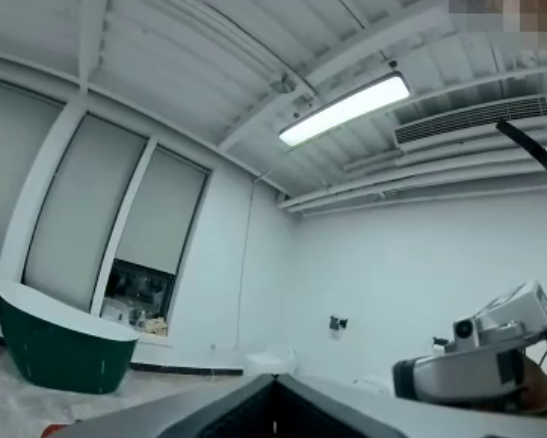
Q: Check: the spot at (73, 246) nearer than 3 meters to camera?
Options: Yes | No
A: Yes
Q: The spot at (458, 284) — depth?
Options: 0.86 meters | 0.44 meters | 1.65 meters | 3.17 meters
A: 1.65 meters
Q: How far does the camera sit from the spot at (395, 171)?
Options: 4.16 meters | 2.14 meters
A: 2.14 meters
